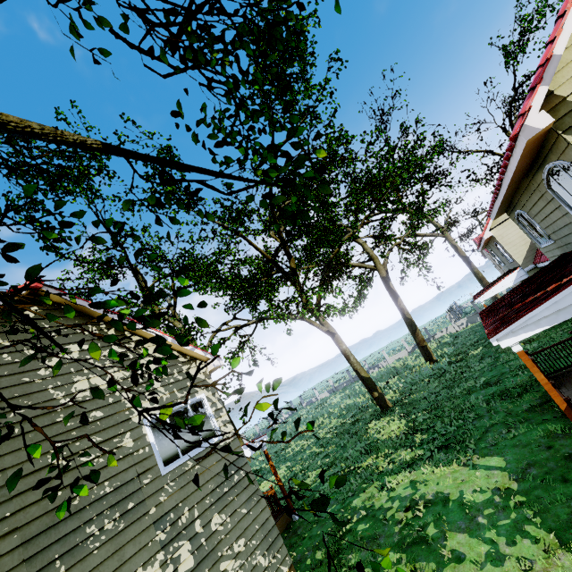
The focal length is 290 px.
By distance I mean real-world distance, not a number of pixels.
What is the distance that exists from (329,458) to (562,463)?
11.8m

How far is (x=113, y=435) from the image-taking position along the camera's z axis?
6.58 metres

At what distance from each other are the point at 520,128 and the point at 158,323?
288 inches

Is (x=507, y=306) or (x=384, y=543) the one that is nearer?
(x=384, y=543)

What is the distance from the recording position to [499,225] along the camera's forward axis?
1812 cm

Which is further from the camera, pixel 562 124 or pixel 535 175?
pixel 535 175

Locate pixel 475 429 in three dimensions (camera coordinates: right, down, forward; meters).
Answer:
(6.65, 5.02, 10.02)

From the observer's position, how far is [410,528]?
7.15 m

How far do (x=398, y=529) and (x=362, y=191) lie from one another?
82.7ft

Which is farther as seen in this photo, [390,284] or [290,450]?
[390,284]

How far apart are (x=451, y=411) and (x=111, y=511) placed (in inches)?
493

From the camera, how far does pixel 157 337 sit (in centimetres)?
224

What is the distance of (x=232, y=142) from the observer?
343 centimetres

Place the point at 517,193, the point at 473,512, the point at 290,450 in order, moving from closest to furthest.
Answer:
the point at 473,512, the point at 517,193, the point at 290,450

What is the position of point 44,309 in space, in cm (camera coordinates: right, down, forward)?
(-599, 59, 708)

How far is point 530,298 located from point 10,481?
8.96 meters

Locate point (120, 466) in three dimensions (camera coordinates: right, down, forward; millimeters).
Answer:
(-3680, 3997, 6348)

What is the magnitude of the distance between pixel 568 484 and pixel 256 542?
7.22 m

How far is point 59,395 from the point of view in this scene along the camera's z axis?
20.7ft

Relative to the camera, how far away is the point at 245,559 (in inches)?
277

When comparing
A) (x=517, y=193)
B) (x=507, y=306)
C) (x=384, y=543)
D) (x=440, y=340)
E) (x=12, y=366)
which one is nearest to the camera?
(x=12, y=366)

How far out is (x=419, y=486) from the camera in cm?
864

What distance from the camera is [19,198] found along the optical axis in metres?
6.37
